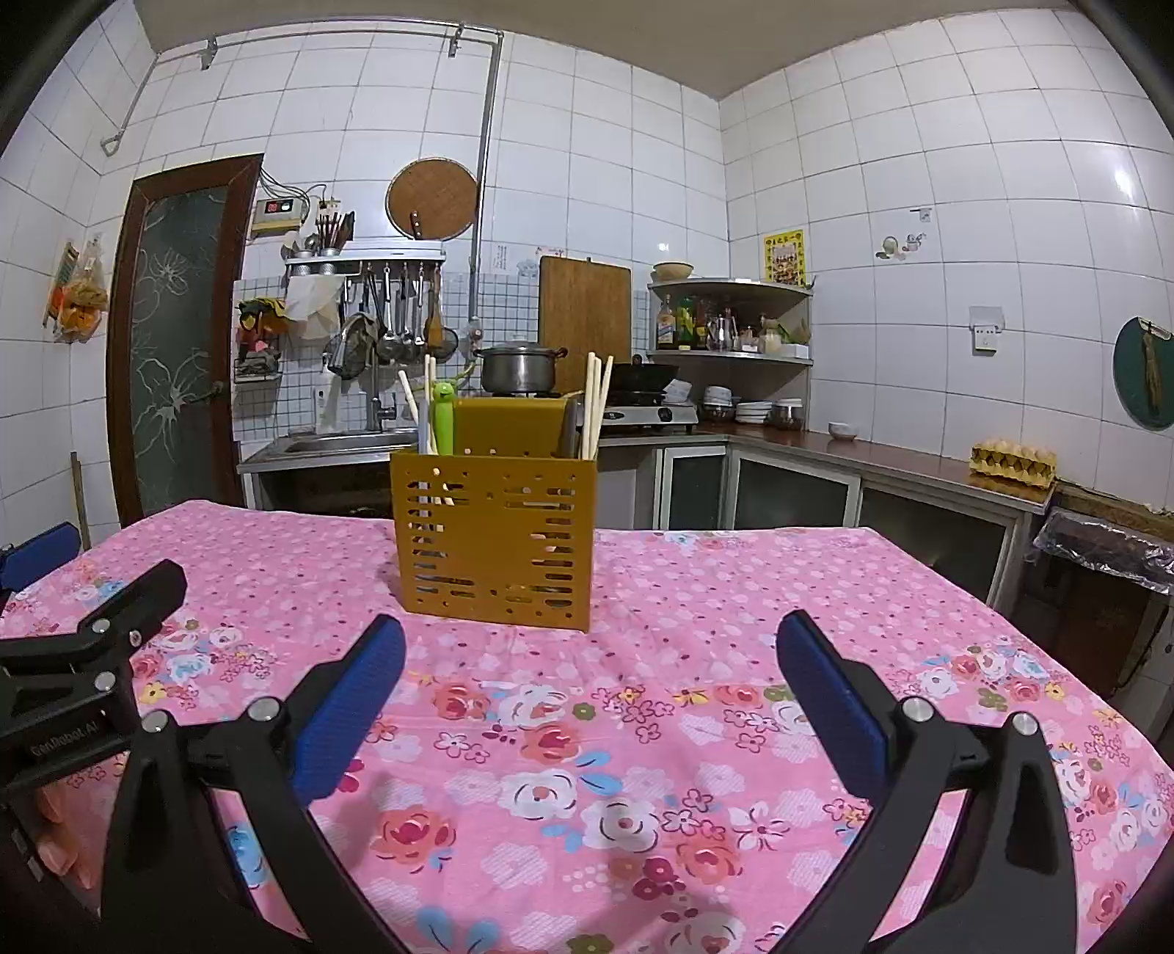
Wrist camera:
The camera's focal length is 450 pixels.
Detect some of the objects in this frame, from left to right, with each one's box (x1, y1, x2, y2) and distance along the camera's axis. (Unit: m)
1. metal sink: [282, 428, 417, 454], 1.284 m
2. round wooden cutting board: [386, 159, 478, 241], 1.418 m
3. yellow utensil holder: [391, 454, 597, 631], 0.319 m
4. metal cooking pot: [476, 341, 567, 395], 1.377 m
5. rectangular wooden cutting board: [539, 256, 632, 395], 1.807 m
6. silver gas stove: [578, 403, 699, 434], 1.514 m
7. white bowl: [653, 262, 693, 282], 1.878 m
8. metal cooking pot: [765, 403, 804, 431], 1.839 m

